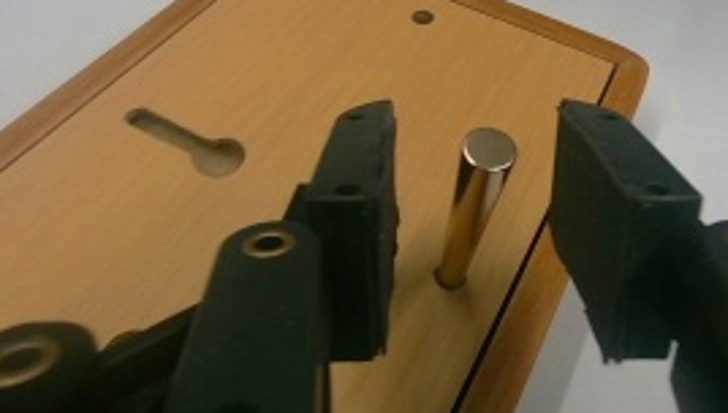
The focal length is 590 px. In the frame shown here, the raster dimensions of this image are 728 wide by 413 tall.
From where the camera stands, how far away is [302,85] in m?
0.15

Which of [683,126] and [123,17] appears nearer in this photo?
[683,126]

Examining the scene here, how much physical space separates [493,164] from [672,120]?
0.392 ft

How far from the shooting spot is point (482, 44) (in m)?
0.16

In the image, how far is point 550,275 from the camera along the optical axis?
0.374 ft

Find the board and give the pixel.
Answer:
[131, 229]

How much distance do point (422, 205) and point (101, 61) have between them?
8.9cm

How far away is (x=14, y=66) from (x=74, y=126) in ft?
0.18

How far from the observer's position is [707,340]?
0.193ft

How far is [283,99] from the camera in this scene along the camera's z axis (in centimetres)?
14.5

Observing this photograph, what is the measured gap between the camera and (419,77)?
5.78 inches

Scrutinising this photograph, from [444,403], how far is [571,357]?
0.04 m

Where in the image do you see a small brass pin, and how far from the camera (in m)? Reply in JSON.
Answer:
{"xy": [474, 207], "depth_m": 0.087}

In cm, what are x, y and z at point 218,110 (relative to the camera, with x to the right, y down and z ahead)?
(-3.4, -2.3, 14.3)

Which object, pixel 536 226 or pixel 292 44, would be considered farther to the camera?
pixel 292 44

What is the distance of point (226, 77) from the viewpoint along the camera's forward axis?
149mm

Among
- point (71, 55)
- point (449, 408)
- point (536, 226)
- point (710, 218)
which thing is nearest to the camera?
point (449, 408)

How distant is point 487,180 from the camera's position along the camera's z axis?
8.1cm

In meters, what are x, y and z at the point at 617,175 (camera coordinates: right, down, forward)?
(0.032, -0.004, 0.071)
